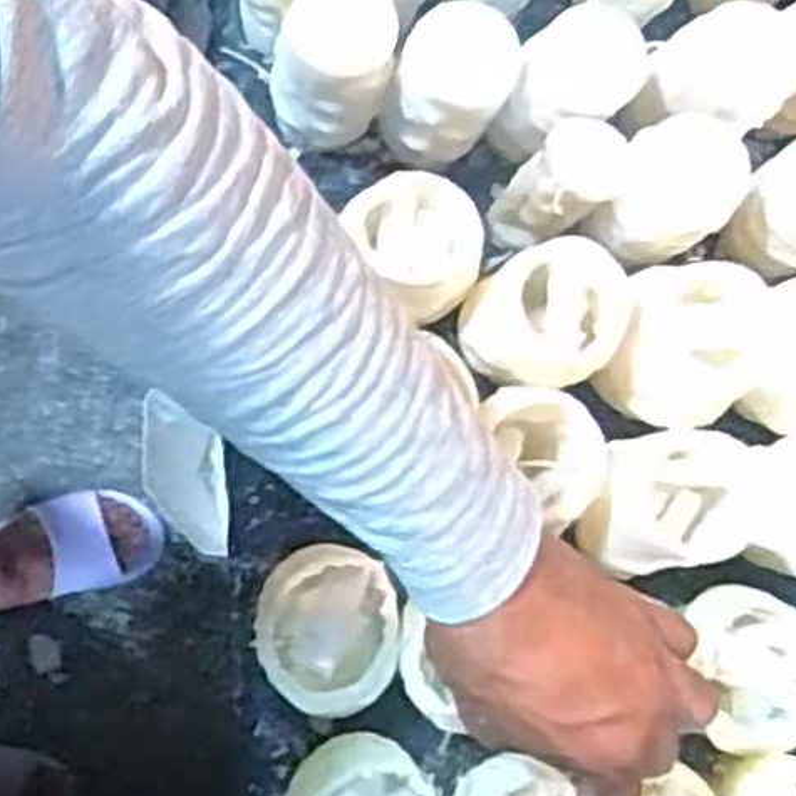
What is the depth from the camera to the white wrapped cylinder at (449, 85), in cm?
61.9
